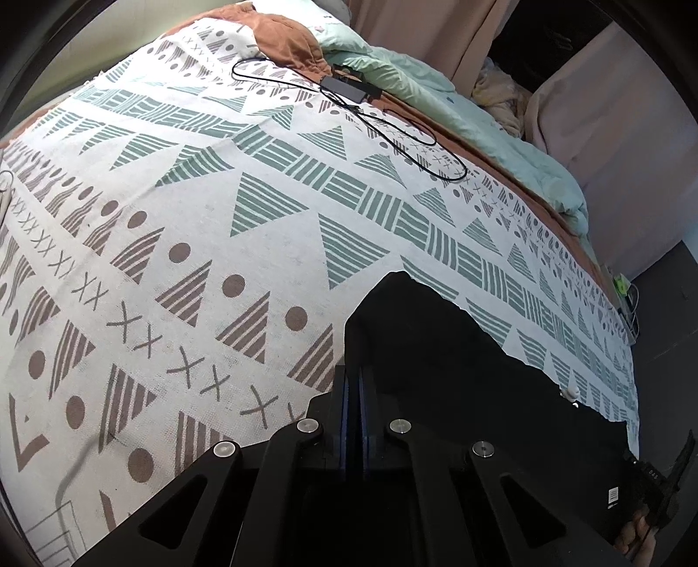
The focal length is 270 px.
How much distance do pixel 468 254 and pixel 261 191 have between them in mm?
238

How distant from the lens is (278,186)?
8.55 inches

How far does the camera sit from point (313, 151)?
0.27 metres

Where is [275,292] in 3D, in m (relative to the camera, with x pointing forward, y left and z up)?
(0.167, 0.048, 0.007)

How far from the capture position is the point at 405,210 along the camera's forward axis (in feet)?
0.91

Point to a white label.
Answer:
[612, 497]

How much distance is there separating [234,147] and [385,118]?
13.03 inches

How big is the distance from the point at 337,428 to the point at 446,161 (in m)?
0.48

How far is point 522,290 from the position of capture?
1.029 ft

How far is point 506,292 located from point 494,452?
28.0 cm

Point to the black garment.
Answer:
(436, 349)

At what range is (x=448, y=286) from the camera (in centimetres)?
24.8

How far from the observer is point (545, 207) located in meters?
0.62

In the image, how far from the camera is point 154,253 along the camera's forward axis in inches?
5.35

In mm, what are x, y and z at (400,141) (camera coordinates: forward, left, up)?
(375, -81, 264)

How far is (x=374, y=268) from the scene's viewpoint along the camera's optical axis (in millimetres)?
217

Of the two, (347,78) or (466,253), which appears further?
(347,78)

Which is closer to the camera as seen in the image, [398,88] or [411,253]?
[411,253]
